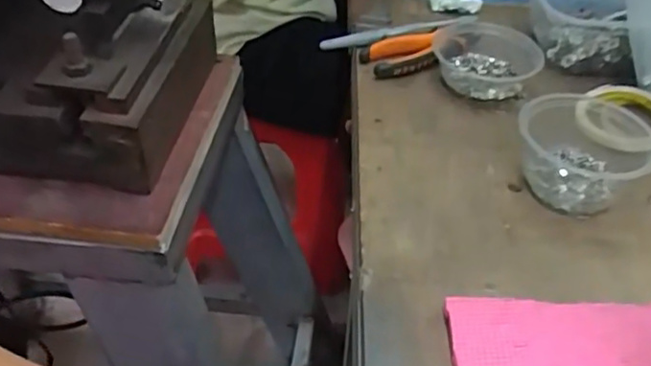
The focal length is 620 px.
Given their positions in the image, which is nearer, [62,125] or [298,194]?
[62,125]

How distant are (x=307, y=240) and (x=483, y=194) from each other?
905 millimetres

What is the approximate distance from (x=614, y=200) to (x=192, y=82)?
0.42m

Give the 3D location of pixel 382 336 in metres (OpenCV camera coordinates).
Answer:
(0.039, 0.104, 0.423)

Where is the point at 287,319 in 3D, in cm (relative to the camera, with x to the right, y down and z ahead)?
(-6.3, 23.2, 107.1)

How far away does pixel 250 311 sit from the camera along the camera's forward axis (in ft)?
3.60

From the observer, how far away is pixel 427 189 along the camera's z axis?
0.52 meters

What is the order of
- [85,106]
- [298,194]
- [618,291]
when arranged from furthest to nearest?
[298,194]
[85,106]
[618,291]

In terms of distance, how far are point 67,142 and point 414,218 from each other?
295mm

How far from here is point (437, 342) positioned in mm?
422

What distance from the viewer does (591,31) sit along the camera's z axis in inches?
25.58

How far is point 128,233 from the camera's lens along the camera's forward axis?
1.758 ft

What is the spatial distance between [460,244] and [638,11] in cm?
34.0

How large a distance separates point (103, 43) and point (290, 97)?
385 mm

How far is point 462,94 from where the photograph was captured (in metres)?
0.62

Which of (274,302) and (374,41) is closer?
(374,41)

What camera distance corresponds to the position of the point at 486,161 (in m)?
0.56

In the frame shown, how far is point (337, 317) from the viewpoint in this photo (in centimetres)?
127.6

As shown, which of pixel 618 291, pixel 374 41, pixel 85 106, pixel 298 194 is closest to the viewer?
pixel 618 291

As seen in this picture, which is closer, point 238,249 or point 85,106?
point 85,106

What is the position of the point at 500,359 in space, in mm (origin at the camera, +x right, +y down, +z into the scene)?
(113, 113, 393)

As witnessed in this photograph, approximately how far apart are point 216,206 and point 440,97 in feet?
1.32

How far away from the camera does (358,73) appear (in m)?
0.67
